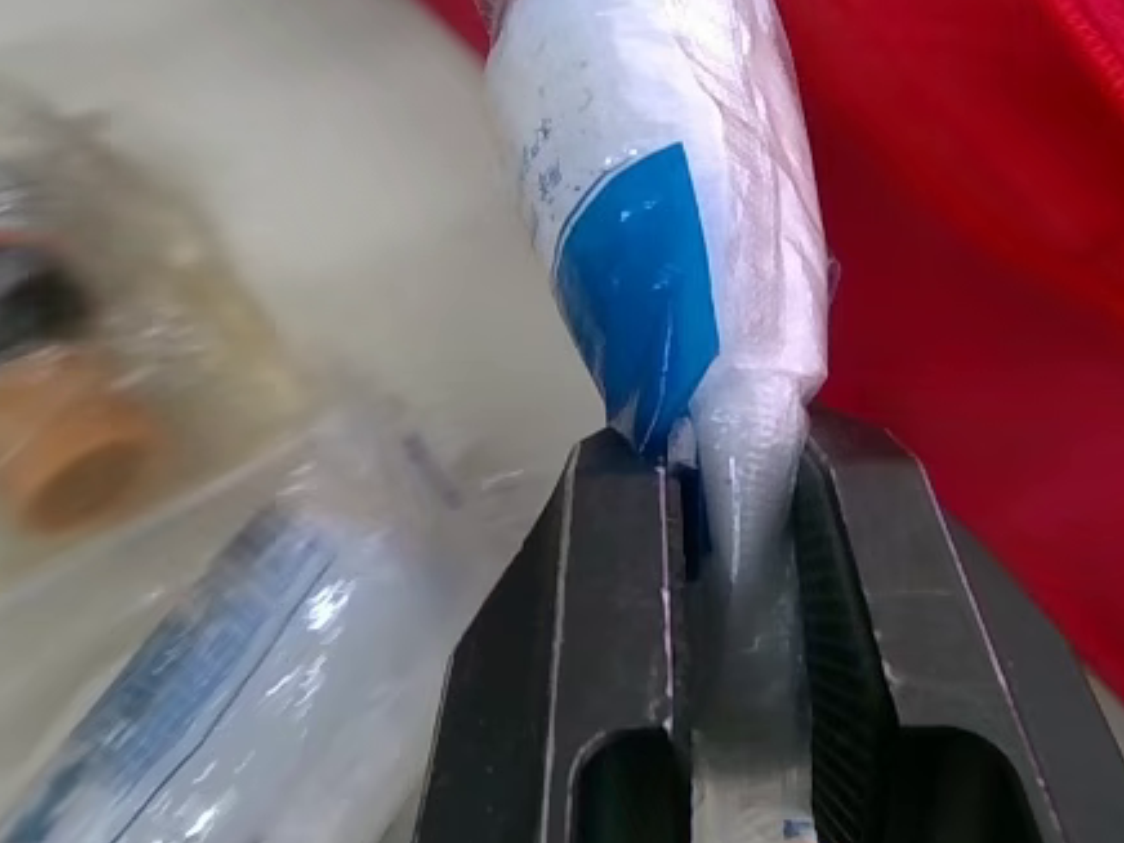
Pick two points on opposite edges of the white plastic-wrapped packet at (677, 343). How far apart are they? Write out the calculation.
Physical span ≈ 2.1 cm
Endpoints: (591, 370), (825, 299)
Apparent span = √((825 − 591)² + (370 − 299)²) = 245 px
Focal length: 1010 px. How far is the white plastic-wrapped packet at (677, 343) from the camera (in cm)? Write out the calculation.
Depth = focal length × physical span / apparent span = 1010 × 2.1 / 245 = 8.7 cm
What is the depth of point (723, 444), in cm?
7.6
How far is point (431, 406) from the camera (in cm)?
13.6
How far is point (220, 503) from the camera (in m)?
0.131
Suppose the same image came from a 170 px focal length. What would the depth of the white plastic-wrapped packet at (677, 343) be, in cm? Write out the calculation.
Depth = focal length × physical span / apparent span = 170 × 2.1 / 245 = 1.5 cm
